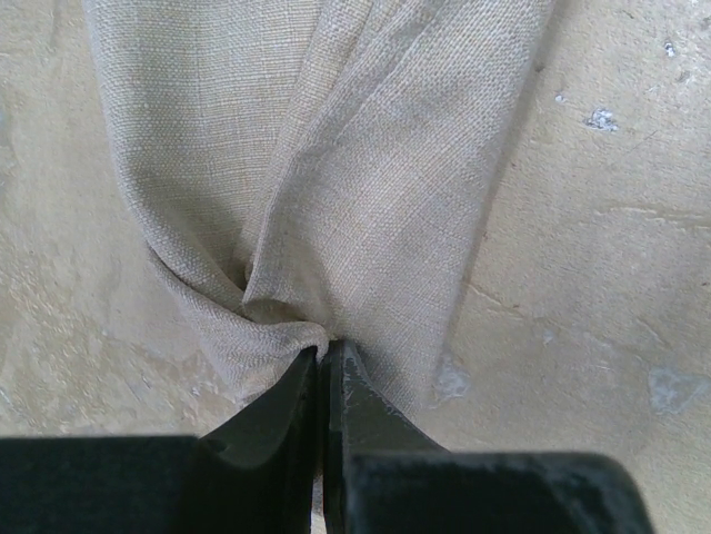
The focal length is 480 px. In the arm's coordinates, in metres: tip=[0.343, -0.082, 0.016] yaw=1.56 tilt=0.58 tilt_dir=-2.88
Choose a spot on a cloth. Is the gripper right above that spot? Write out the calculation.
Cloth: at (308, 114)
Going straight down, the gripper lands at: (338, 337)
Offset right in the picture: about -0.007 m
Offset up in the picture: about 0.070 m
Picture right, in the arm's axes = (cos(yaw), sin(yaw)) = (cos(1.56), sin(1.56)) = (0.011, 1.000)
Picture up, in the arm's axes = (-sin(yaw), cos(yaw)) = (-1.000, 0.011)
Move = offset right * picture right + offset up * picture up = -0.007 * (0.011, 1.000) + 0.070 * (-1.000, 0.011) = (-0.070, -0.006) m
Goal = tip + move = (0.343, -0.082) + (-0.070, -0.006) = (0.273, -0.088) m
Length of the move = sqrt((-0.070)^2 + (-0.006)^2) = 0.070 m
Lined up (within 0.02 m)? 0.070 >= 0.02, so no
